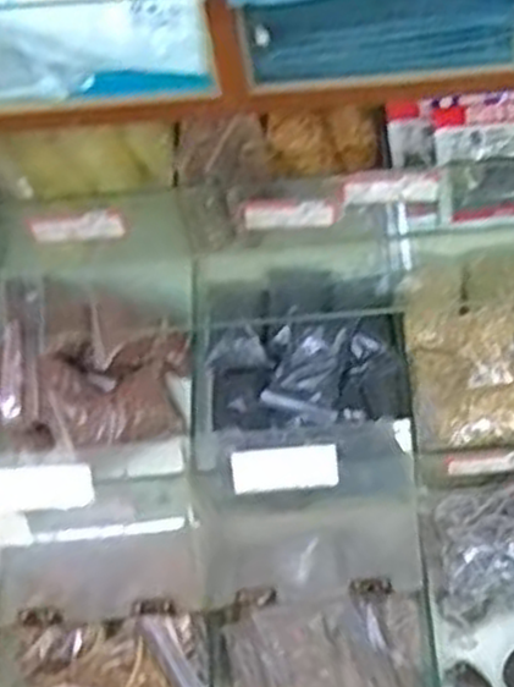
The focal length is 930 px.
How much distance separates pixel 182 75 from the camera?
26.29 inches

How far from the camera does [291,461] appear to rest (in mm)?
817

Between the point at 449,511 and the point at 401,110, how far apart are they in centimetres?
38.4

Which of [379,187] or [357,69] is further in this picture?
[379,187]

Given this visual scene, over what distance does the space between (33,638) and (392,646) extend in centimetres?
33.7

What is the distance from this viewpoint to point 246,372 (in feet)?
3.149

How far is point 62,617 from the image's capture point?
87.0 centimetres

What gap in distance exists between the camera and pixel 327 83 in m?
0.672

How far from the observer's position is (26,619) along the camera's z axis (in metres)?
0.882

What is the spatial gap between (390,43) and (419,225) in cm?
31.1

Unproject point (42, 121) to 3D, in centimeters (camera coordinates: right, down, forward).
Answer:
(-15.1, -15.6, 69.9)

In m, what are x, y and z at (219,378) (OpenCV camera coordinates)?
(-0.037, 0.037, 0.966)

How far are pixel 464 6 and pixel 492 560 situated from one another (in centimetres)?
45.5

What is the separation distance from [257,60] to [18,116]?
0.584 feet

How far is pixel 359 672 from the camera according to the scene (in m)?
0.846

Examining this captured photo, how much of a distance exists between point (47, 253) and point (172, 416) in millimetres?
201

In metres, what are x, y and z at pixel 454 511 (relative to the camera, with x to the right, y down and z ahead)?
(0.181, 0.154, 0.832)

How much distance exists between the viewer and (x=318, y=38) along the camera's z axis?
63.1cm

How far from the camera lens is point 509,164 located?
35.15 inches
